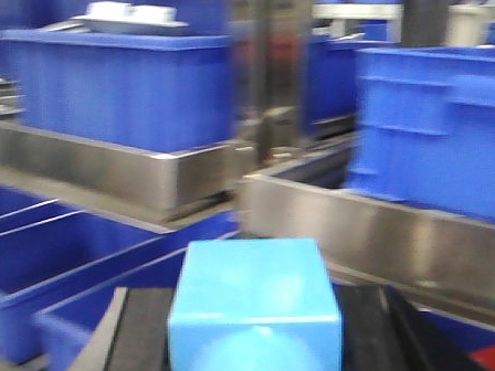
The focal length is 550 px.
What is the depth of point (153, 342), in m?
0.095
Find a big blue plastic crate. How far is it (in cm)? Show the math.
Position in the image: (159, 91)
Endpoints: (116, 142), (119, 35)
Size in the image = √((119 - 116)² + (142 - 35)²) = 107 px
Physical size ≈ 14.7 cm
Distance from the camera = focal length × physical size / size in the image = 550 × 14.7 / 107 = 75.6 cm
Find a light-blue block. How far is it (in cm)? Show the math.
Position in the image: (255, 324)
Endpoints: (169, 351), (340, 350)
Size in the image = √((340 - 169)² + (351 - 350)²) = 171 px
Physical size ≈ 2.9 cm
Distance from the camera = focal length × physical size / size in the image = 550 × 2.9 / 171 = 9.3 cm
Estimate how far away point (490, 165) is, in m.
0.546
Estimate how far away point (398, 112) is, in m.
0.591
